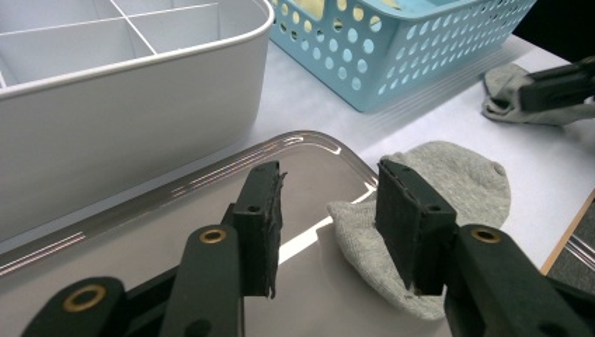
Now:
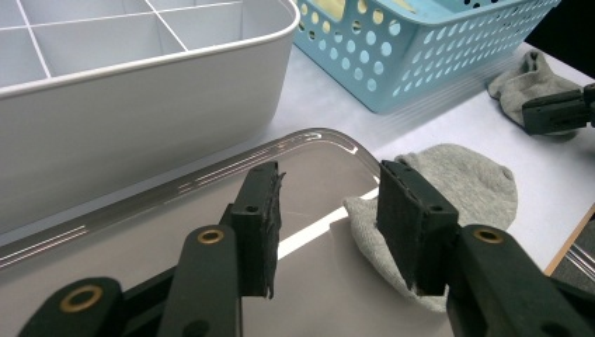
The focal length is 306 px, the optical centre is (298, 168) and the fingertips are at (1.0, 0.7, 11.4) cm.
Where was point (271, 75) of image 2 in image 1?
[248, 77]
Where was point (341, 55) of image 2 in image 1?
[324, 54]
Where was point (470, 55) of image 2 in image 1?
[457, 49]
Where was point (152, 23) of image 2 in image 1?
[122, 27]
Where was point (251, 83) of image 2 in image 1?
[227, 86]
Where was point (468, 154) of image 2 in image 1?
[457, 151]
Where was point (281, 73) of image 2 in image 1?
[259, 75]
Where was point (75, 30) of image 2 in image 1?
[38, 37]
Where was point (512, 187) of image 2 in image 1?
[504, 183]
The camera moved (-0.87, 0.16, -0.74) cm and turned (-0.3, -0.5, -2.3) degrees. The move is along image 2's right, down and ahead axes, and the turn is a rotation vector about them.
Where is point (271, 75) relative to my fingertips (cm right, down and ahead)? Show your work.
Same point in image 1: (248, 77)
Lens distortion: small
With the camera's turn undone = (248, 77) rotated by (0.3, 0.5, 2.3) degrees = (254, 73)
Shift in x = 254 - 271 = -17 px
Pixels from centre = 254 - 298 = -44 px
Depth = (focal length · move right - pixels from centre · move ahead) / shift = (306 · (-0.87) - (-44) · (-0.74)) / (-17) = (-266.22 - 32.56) / (-17) = -298.78 / (-17) = 17.6 cm
Right of the camera = (x - centre x) · depth / focal length = (271 - 298) · 17.6 / 306 = -1.6 cm
Down from the camera = (y - centre y) · depth / focal length = (75 - 168) · 17.6 / 306 = -5.3 cm
Offset = (right, down, depth) - fingertips = (-1.6, -5.3, 17.6) - (1.0, 0.7, 11.4) = (-2.6, -6.0, 6.2) cm
Would closing now pinch that exact spot? no
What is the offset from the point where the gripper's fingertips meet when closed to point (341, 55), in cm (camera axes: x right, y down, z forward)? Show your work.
Same point in image 1: (324, 54)
Lens distortion: small
With the camera's turn undone = (324, 54) rotated by (0.3, 0.5, 2.3) degrees = (331, 53)
Shift in x = 331 - 341 = -10 px
Pixels from centre = 331 - 298 = 33 px
Depth = (focal length · move right - pixels from centre · move ahead) / shift = (306 · (-0.87) - 33 · (-0.74)) / (-10) = (-266.22 - (-24.42)) / (-10) = -241.8 / (-10) = 24.2 cm
Right of the camera = (x - centre x) · depth / focal length = (341 - 298) · 24.2 / 306 = 3.4 cm
Down from the camera = (y - centre y) · depth / focal length = (55 - 168) · 24.2 / 306 = -8.9 cm
Offset = (right, down, depth) - fingertips = (3.4, -8.9, 24.2) - (1.0, 0.7, 11.4) = (2.4, -9.6, 12.8) cm
Would closing now pinch that exact spot? no
